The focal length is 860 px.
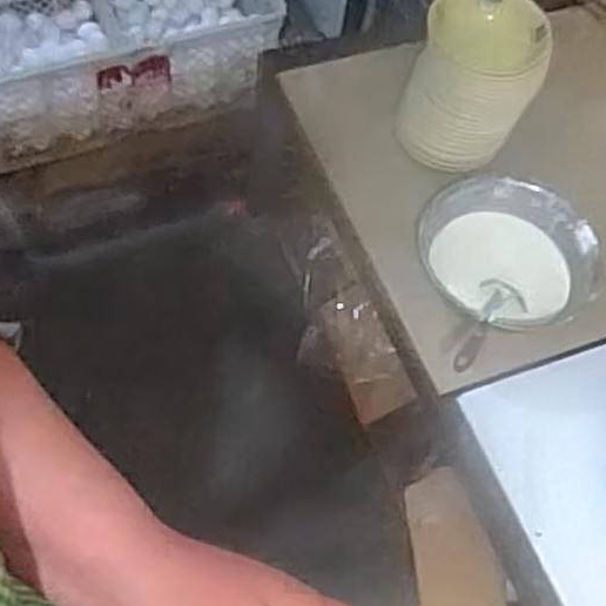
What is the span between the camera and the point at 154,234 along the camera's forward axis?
1755mm

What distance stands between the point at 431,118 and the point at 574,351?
1.238 feet

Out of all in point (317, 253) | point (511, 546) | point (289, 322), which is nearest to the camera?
point (511, 546)

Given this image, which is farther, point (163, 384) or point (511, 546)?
point (163, 384)

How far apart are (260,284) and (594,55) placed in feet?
2.365

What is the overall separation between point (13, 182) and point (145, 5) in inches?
19.03

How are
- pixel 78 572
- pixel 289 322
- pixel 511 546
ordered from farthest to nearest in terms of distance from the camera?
pixel 289 322
pixel 511 546
pixel 78 572

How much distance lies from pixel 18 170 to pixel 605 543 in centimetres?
130.9

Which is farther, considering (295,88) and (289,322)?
(289,322)

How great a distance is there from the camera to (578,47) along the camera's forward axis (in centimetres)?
148.6

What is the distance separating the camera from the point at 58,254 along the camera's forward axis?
1.749m

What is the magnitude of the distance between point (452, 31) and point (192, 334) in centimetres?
79.7

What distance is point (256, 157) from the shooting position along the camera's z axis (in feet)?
5.790

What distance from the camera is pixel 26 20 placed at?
71.55 inches

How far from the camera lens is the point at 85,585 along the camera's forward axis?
1.180 ft

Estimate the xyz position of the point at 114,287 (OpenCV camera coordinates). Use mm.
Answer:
(-383, -30, 1742)

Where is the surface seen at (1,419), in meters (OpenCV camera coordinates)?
(-0.132, 0.051, 0.370)

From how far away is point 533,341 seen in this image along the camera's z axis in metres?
1.162

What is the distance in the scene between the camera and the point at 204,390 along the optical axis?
166.7 cm

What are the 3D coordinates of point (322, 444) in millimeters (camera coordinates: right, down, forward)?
(35, 262, 1559)

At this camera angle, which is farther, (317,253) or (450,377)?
(317,253)

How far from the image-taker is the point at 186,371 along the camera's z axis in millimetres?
1687

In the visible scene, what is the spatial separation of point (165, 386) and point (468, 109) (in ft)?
2.725
